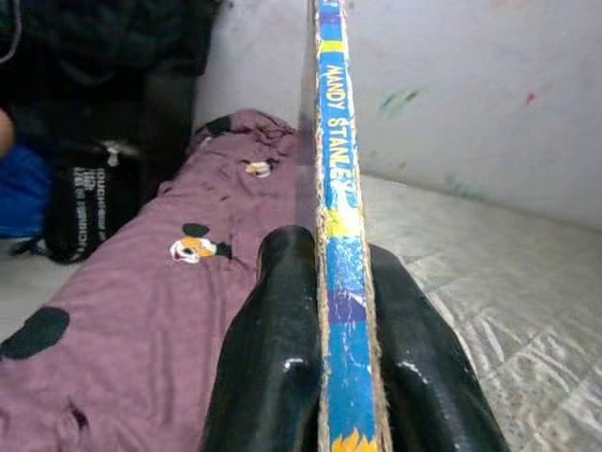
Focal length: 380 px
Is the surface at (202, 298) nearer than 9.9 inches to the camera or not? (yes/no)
No.

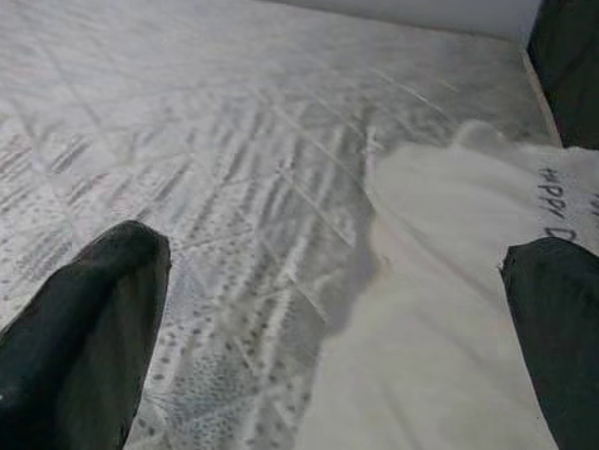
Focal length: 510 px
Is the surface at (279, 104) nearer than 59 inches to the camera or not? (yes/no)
Yes.

